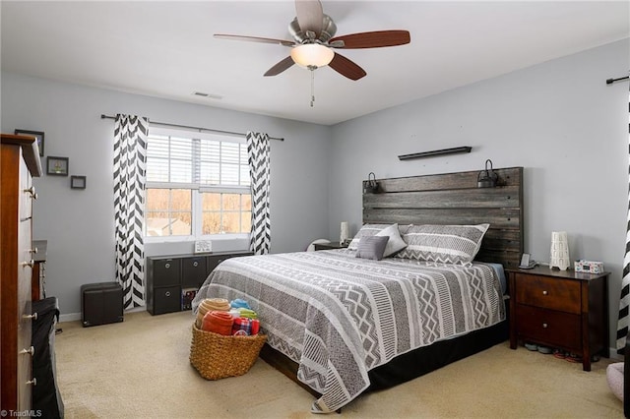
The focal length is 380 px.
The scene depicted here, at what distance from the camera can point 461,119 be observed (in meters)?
4.28

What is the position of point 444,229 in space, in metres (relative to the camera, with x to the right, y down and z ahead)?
(1.31, 0.20, 3.85)

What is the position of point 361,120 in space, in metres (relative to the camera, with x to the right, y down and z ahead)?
(0.69, -1.32, 5.61)

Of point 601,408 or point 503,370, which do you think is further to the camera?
point 503,370

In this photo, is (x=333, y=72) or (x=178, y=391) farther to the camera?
(x=333, y=72)

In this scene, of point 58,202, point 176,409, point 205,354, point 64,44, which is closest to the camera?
point 176,409

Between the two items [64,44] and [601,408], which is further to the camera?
[64,44]

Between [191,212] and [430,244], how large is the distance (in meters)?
3.05

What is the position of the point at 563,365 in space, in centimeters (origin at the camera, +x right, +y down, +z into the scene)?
(191, 120, 292)

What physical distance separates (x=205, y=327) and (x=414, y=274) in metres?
1.63

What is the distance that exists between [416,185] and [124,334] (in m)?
3.58

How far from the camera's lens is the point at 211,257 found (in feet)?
15.6

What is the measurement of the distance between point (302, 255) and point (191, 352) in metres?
1.56

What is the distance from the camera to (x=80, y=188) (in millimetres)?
4211

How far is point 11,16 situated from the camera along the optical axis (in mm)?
2715

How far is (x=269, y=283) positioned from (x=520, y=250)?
2436 millimetres

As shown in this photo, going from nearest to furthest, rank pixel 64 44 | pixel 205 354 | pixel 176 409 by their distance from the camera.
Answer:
pixel 176 409 < pixel 205 354 < pixel 64 44

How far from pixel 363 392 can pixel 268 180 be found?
3.50 m

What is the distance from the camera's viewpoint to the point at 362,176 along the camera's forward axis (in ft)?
18.2

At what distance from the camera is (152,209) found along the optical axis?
186 inches

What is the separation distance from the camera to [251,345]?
279 centimetres

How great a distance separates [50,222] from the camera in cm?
406

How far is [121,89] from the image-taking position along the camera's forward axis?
436 centimetres
